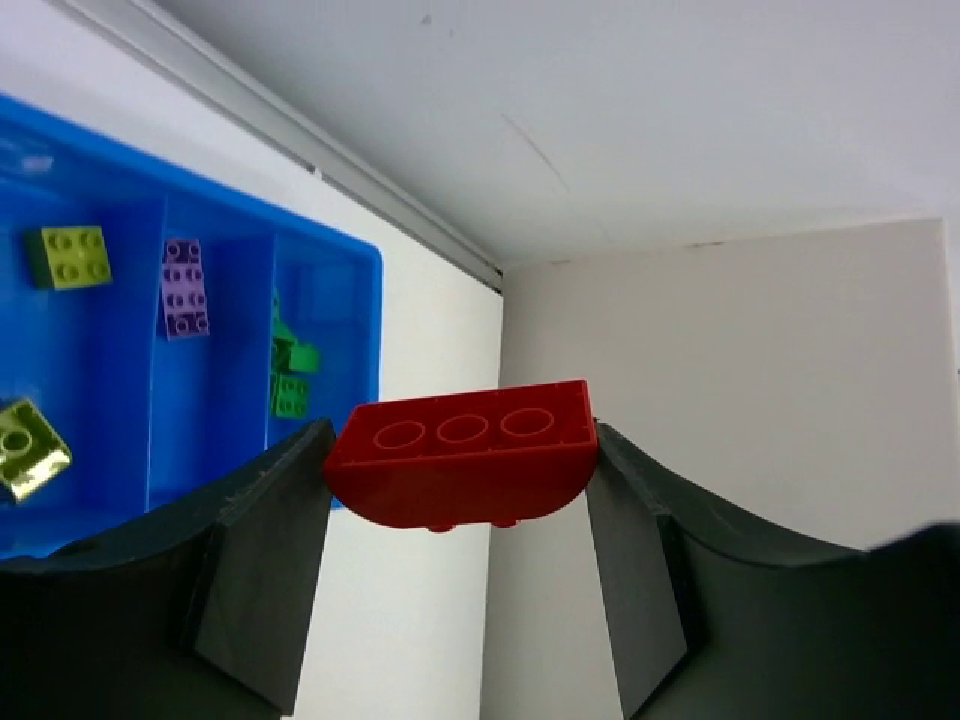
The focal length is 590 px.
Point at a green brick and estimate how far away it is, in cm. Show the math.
Pixel: (68, 255)
Edge pixels: (63, 226), (72, 289)
Size in pixels = √((72 - 63)² + (289 - 226)²) = 64 px
Physical size ≈ 3.3 cm
Depth = focal length · physical size / size in pixels = 590 · 3.3 / 64 = 30.4 cm
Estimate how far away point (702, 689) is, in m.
0.072
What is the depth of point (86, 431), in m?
0.332
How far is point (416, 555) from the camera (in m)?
0.652
